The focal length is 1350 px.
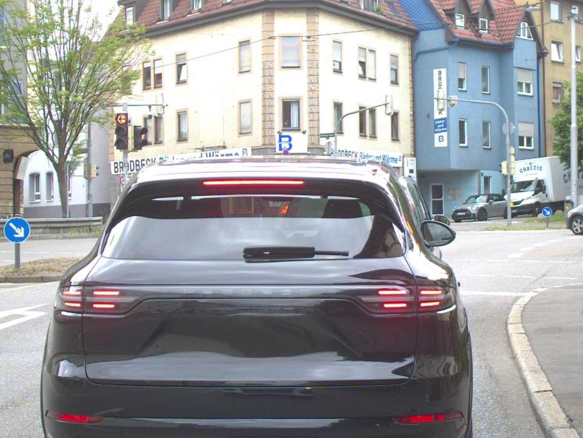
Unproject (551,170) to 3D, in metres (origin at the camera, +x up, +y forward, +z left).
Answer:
(2.74, 76.64, -14.82)

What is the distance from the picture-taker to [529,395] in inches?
378

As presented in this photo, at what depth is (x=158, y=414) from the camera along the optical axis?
569 centimetres

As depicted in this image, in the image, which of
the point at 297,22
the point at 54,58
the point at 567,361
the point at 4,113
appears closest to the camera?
the point at 567,361

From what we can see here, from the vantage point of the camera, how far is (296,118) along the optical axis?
74318mm

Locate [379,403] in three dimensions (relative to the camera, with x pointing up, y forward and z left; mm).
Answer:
(-758, 5586, -367)

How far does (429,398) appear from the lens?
5.55 meters

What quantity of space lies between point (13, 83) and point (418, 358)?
4991cm

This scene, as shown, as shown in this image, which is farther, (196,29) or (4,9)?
(196,29)

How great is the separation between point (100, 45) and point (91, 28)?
1.24 metres

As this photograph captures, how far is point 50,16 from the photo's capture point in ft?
192

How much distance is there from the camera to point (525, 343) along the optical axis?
1212 cm

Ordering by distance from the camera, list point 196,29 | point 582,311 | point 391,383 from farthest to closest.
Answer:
point 196,29 → point 582,311 → point 391,383

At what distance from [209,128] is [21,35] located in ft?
73.8

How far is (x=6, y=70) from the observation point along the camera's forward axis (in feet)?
187

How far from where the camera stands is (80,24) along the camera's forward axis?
2014 inches

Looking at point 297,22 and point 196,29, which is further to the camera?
point 196,29

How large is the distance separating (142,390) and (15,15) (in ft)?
177

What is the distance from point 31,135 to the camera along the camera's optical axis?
57734 mm

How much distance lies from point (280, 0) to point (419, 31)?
1188cm

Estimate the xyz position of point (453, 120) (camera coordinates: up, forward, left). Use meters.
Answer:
(5.68, 77.90, -9.39)

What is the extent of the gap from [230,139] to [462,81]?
1469 centimetres

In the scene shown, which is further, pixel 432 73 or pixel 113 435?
pixel 432 73
